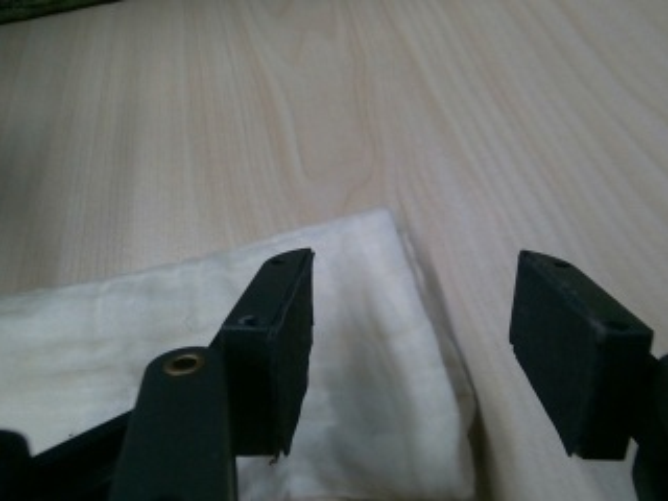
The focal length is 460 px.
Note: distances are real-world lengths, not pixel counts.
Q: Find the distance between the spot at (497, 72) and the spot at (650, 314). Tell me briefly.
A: 11.9 centimeters or so.
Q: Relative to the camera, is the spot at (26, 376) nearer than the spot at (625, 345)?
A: No.
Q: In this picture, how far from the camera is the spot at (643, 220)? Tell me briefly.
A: That's 14.3 centimeters.
